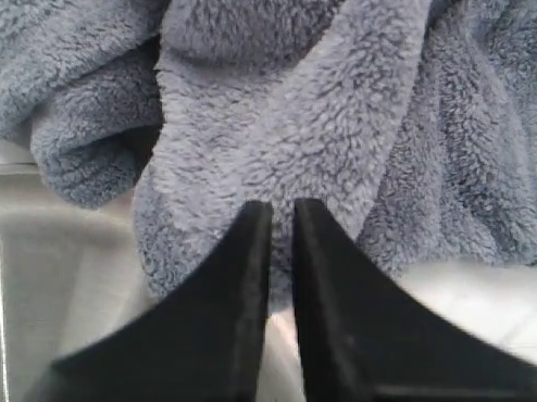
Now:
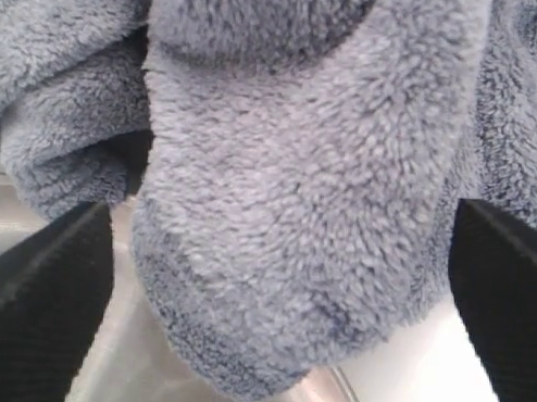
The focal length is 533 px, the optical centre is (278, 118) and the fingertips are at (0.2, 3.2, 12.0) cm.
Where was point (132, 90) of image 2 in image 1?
[143, 90]
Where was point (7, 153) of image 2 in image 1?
[37, 143]
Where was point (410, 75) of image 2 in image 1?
[357, 65]
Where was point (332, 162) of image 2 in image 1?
[290, 134]
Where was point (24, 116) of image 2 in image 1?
[53, 112]
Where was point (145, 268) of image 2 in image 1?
[139, 224]
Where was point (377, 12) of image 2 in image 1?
[336, 18]
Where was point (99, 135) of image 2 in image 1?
[115, 128]
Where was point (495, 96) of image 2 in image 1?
[455, 96]
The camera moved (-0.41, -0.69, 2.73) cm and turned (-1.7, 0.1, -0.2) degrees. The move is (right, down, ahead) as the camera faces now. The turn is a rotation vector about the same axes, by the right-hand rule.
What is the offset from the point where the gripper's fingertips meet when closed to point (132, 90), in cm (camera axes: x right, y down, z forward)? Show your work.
In image 1: (143, 90)
Lens distortion: small
With the camera's turn undone = (143, 90) rotated by (1.7, -0.1, 0.2) degrees = (142, 74)
Disparity in y = 74 - 90 = -16 px
Pixels from centre = 74 - 118 = -44 px
Depth = (focal length · move down - pixels from centre · move ahead) / disparity = (533 · (-0.69) - (-44) · 2.73) / (-16) = (-367.77 - (-120.12)) / (-16) = -247.65 / (-16) = 15.5 cm
Right of the camera = (x - centre x) · depth / focal length = (132 - 278) · 15.5 / 533 = -4.2 cm
Down from the camera = (y - centre y) · depth / focal length = (90 - 118) · 15.5 / 533 = -0.8 cm
Offset = (right, down, depth) - fingertips = (-4.2, -0.8, 15.5) - (0.2, 3.2, 12.0) = (-4.4, -4.0, 3.5) cm
Would closing now pinch that exact spot? no
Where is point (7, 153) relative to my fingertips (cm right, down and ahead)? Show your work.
In image 1: (37, 143)
Lens distortion: small
With the camera's turn undone = (37, 143) rotated by (1.7, -0.1, 0.2) degrees = (36, 126)
Disparity in x = 36 - 7 = 29 px
Pixels from centre = 36 - 278 = -242 px
Depth = (focal length · move right - pixels from centre · move ahead) / disparity = (533 · (-0.41) - (-242) · 2.73) / 29 = (-218.53 - (-660.66)) / 29 = 442.13 / 29 = 15.2 cm
Right of the camera = (x - centre x) · depth / focal length = (7 - 278) · 15.2 / 533 = -7.7 cm
Down from the camera = (y - centre y) · depth / focal length = (153 - 118) · 15.2 / 533 = 1.0 cm
Offset = (right, down, depth) - fingertips = (-7.7, 1.0, 15.2) - (0.2, 3.2, 12.0) = (-7.9, -2.2, 3.2) cm
Would closing now pinch that exact spot? no
